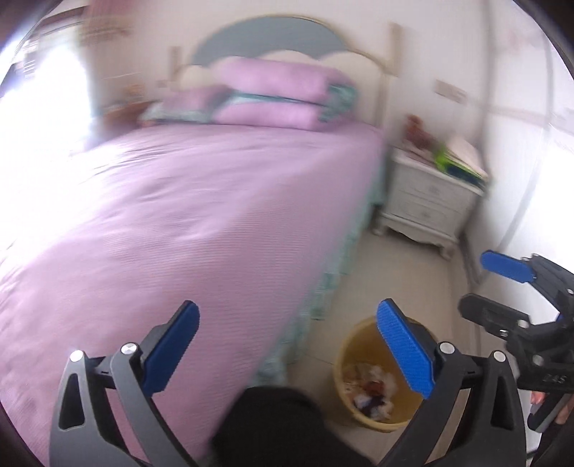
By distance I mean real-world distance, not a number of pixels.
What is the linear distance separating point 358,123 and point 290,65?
51.8cm

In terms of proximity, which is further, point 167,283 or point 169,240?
point 169,240

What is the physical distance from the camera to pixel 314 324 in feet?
2.43

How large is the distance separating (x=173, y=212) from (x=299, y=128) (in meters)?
0.70

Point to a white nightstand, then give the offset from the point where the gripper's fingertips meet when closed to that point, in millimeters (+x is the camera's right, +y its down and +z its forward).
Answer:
[430, 201], offset (701, -226, 789)

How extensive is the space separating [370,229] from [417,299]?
0.51 metres

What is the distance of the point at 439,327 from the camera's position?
0.70m

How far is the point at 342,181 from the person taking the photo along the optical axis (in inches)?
19.73

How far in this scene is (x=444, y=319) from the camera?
0.73 meters

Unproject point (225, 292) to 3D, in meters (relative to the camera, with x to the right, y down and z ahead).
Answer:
(-0.067, 0.056, 0.223)

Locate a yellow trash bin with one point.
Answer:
(346, 363)

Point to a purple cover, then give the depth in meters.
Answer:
(179,215), 0.311 meters

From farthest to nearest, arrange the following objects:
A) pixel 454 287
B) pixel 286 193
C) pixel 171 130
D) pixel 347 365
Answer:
pixel 171 130 > pixel 454 287 > pixel 347 365 > pixel 286 193

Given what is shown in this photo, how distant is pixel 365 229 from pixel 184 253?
1.11 metres

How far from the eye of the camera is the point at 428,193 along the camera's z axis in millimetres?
902

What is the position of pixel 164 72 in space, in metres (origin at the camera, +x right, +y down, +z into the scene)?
(-1.206, -1.628, 1.419)

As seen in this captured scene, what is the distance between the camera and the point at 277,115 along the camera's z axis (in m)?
0.84

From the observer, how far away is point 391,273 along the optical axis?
940 millimetres

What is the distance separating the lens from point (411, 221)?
1.03m

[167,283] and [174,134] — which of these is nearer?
[167,283]
